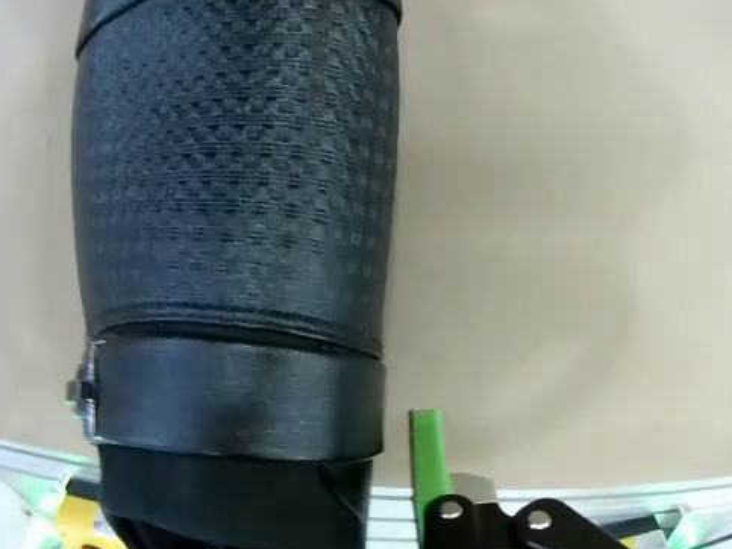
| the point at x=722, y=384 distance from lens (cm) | 20 |
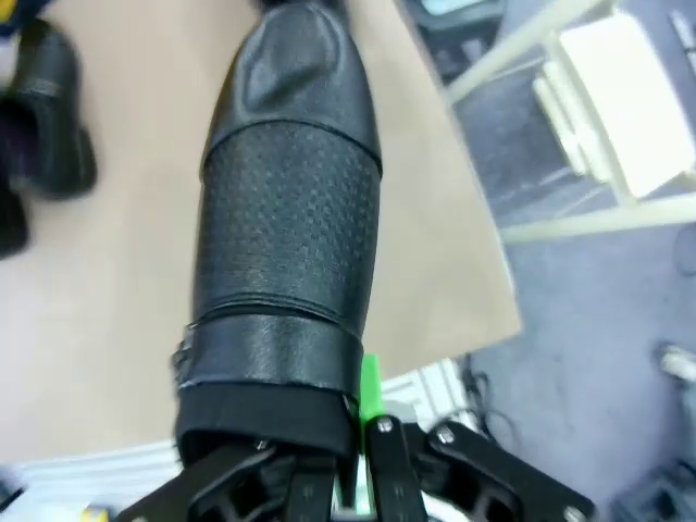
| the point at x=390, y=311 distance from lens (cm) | 38 |
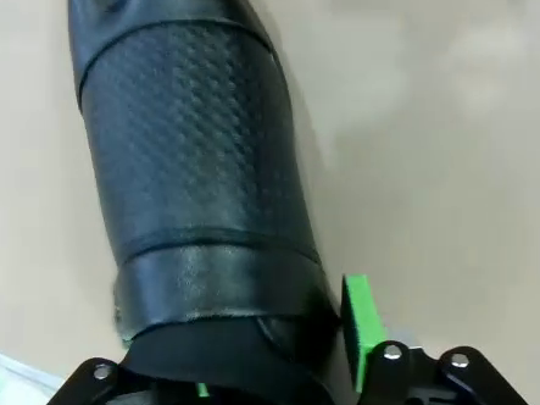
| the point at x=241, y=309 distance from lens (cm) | 11 |
